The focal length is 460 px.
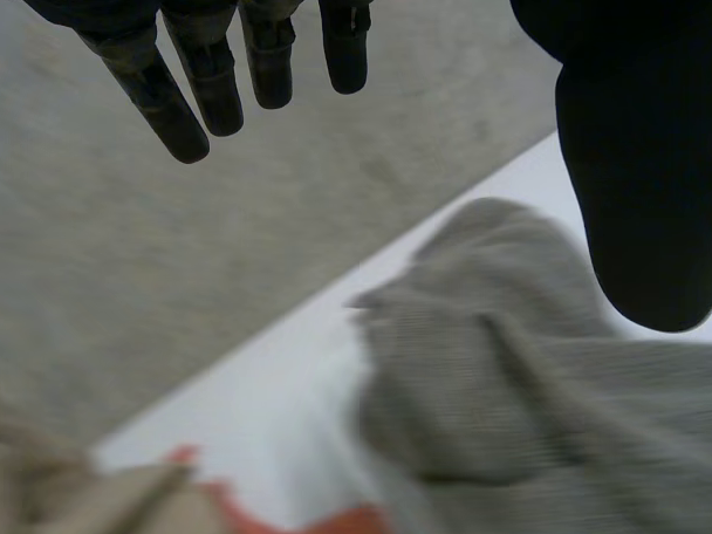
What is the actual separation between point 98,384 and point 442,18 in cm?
68.0

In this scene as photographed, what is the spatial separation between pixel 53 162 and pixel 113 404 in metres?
0.313

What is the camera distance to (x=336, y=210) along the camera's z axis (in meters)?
0.658

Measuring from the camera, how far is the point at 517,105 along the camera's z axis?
0.724 meters

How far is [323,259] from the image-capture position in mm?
666

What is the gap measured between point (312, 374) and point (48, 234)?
34.8 centimetres

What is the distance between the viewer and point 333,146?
25.00 inches

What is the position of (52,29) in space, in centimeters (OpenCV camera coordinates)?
(-32.3, -25.2, 48.8)

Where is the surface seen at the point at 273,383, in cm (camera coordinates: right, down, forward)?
(-9.3, 13.2, 51.9)

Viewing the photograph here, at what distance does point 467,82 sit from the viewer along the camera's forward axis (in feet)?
2.248

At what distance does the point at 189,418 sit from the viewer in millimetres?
551

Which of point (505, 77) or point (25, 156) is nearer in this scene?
point (25, 156)

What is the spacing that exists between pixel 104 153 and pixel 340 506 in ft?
1.516

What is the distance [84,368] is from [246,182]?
1.026ft

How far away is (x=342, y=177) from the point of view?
65.0 centimetres

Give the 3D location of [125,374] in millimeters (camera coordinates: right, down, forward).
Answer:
(-301, 140, 600)

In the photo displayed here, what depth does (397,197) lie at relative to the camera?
2.258ft

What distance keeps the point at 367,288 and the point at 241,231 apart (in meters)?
0.183

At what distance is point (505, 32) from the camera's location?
686 mm
